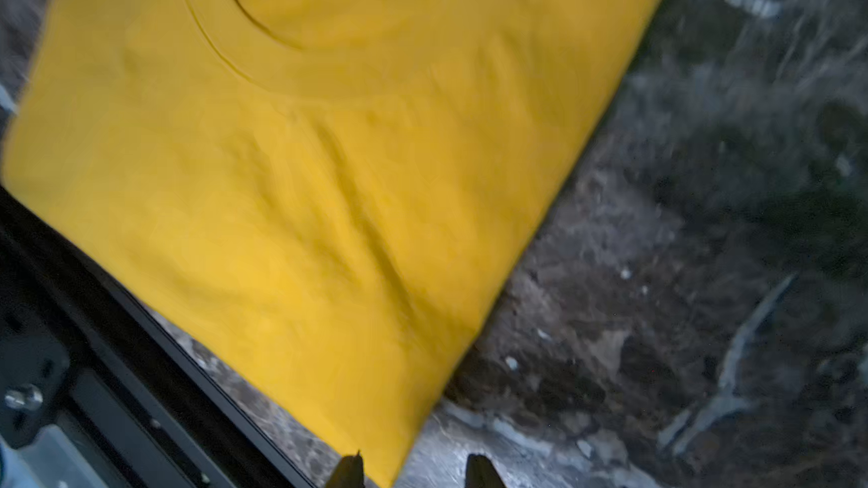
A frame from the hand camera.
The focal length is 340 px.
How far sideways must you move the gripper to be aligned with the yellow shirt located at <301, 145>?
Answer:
Left 4.5 cm.
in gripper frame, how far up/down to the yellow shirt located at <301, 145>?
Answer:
Up 7.0 cm.
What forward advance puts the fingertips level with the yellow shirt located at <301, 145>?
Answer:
8.1 cm.
